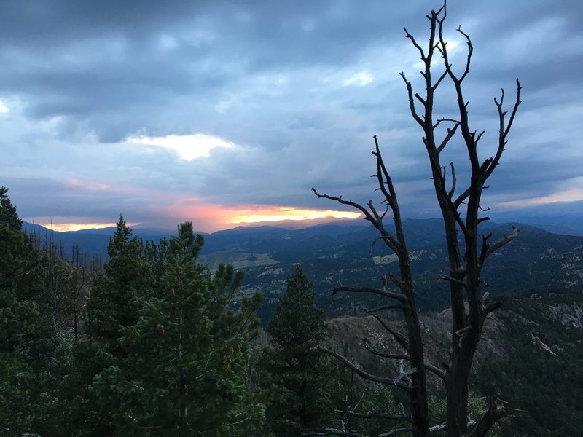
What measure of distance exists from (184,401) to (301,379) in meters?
9.78

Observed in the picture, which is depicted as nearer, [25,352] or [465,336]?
[465,336]

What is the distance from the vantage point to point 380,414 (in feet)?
19.2

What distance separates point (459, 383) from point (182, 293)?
836 centimetres

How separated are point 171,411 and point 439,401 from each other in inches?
960

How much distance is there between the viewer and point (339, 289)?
18.6 ft

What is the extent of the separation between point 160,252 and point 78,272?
55518mm

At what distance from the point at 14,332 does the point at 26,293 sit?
17.6ft

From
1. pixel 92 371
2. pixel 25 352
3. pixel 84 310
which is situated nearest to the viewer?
pixel 92 371

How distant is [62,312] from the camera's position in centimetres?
4509

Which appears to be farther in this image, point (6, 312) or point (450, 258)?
point (6, 312)

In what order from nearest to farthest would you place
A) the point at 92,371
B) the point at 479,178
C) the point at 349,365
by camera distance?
the point at 479,178, the point at 349,365, the point at 92,371

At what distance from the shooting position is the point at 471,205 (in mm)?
4316

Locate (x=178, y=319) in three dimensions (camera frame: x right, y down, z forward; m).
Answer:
(-3.51, 3.15, 11.27)

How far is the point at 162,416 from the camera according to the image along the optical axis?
1062 centimetres

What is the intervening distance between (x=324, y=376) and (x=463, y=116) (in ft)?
59.8

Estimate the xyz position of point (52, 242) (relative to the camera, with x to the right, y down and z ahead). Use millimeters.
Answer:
(-37551, 3715, 56656)

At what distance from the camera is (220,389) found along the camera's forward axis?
10.5 m

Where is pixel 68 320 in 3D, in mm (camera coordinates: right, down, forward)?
(-32765, 14961, 53156)

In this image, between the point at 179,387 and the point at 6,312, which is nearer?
the point at 179,387

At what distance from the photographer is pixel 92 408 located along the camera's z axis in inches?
535

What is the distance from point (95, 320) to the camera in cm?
1403

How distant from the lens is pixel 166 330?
1044 centimetres
